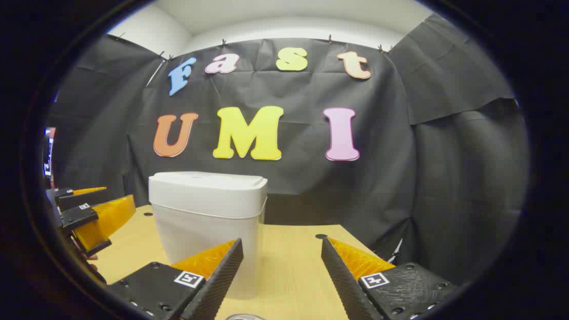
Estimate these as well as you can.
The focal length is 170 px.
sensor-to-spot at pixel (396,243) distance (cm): 68.4
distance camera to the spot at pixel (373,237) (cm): 69.8
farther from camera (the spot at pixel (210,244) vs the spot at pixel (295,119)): spot at pixel (295,119)
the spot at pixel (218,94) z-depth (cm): 79.8
